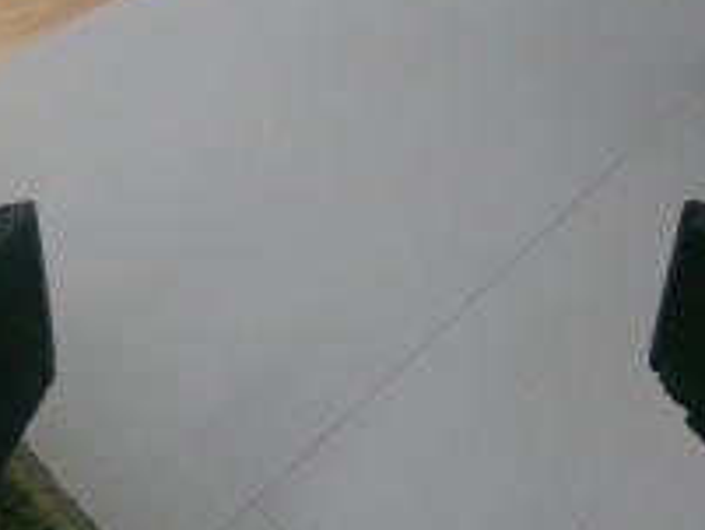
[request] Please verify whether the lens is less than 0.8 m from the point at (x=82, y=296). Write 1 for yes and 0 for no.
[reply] 1
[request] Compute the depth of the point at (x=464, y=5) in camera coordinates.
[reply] 0.477 m
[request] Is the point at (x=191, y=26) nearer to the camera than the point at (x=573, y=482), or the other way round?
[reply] The point at (x=573, y=482)
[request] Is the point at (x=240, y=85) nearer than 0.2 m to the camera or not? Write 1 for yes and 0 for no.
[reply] 0
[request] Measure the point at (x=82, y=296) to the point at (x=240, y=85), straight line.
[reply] 0.156 m
